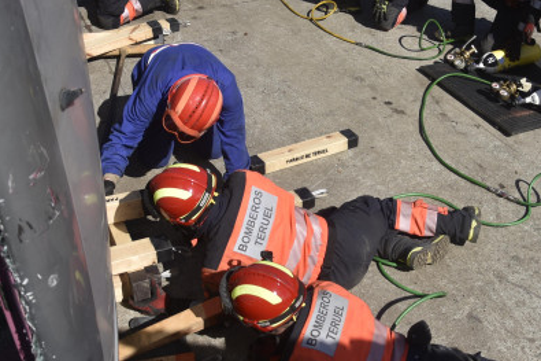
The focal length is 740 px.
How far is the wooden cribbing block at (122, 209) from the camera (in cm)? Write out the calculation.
Edges: (106, 210), (142, 204)
Actual span ≈ 21.5 cm
Span in the image = sqrt((142 - 106)^2 + (210 - 204)^2) = 36 px
Distance from the camera = focal length * actual span / span in the image = 740 * 21.5 / 36 = 441.9 cm
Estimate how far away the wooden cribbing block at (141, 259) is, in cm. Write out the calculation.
Edges: (110, 264), (173, 247)
Actual span ≈ 35.0 cm
Span in the image = sqrt((173 - 110)^2 + (264 - 247)^2) = 65 px
Distance from the camera = focal length * actual span / span in the image = 740 * 35.0 / 65 = 398.5 cm
